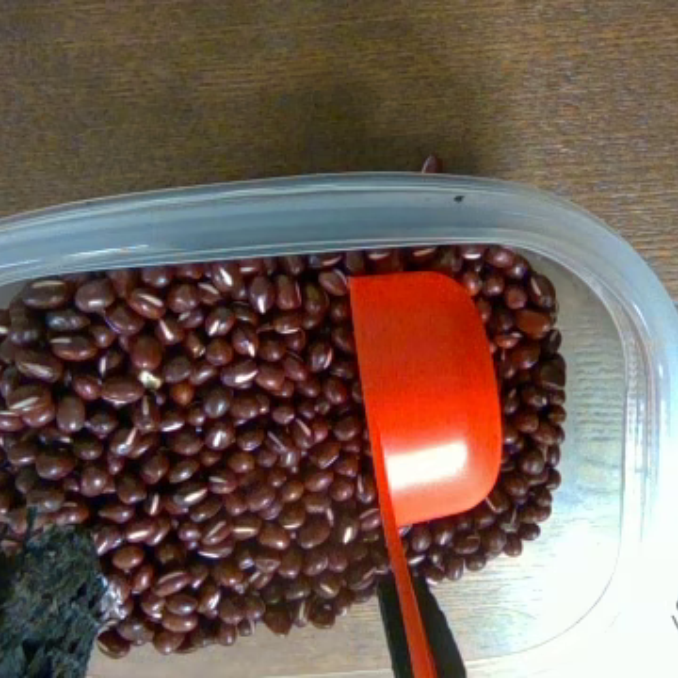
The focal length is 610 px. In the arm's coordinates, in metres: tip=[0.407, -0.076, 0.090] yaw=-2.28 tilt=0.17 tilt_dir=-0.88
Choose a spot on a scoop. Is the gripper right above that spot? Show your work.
Scoop: at (426, 366)
Going straight down, the gripper lands at: (397, 467)
Offset right in the image ≈ 0.006 m
Offset up in the image ≈ 0.020 m
Image right, in the arm's axes = (cos(yaw), sin(yaw)) = (cos(-2.28), sin(-2.28)) = (-0.651, -0.759)
Image up, in the arm's axes = (-sin(yaw), cos(yaw)) = (0.759, -0.651)
Move = offset right × image right + offset up × image up = 0.006 × (-0.651, -0.759) + 0.020 × (0.759, -0.651) = (0.011, -0.018) m
Goal = tip + move = (0.407, -0.076) + (0.011, -0.018) = (0.418, -0.094) m
Distance to move = √(0.011² + (-0.018)²) = 0.021 m
Lined up (within 0.02 m)? 0.021 ≥ 0.02, so no
